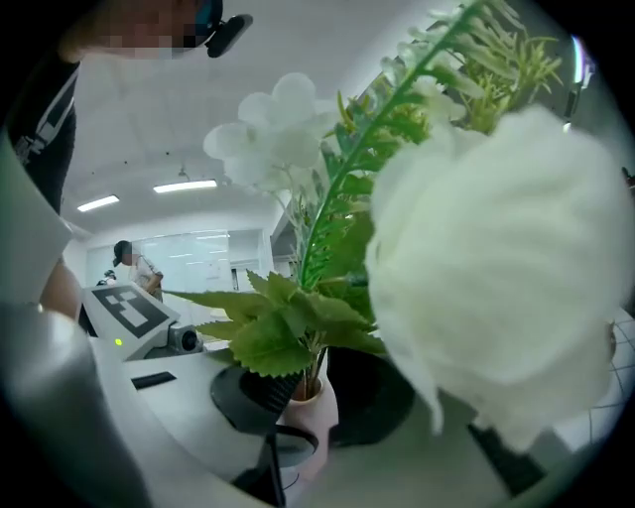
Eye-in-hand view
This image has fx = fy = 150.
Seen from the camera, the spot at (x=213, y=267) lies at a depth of 10.0 feet.
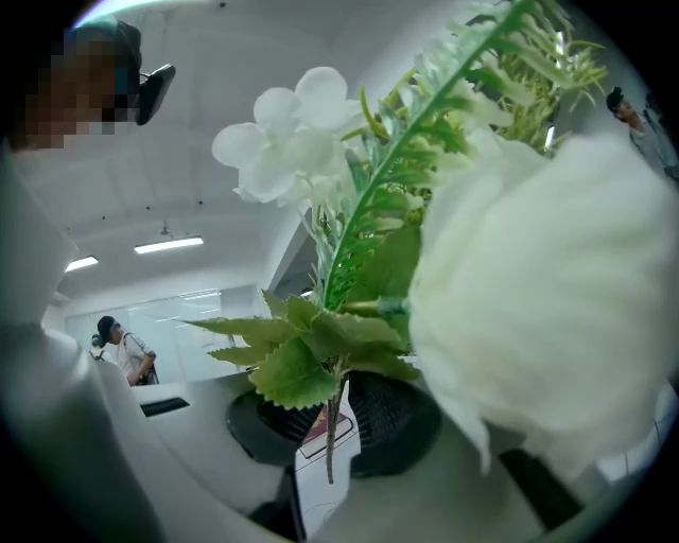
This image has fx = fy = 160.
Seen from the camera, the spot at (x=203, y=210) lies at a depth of 7.7 feet.
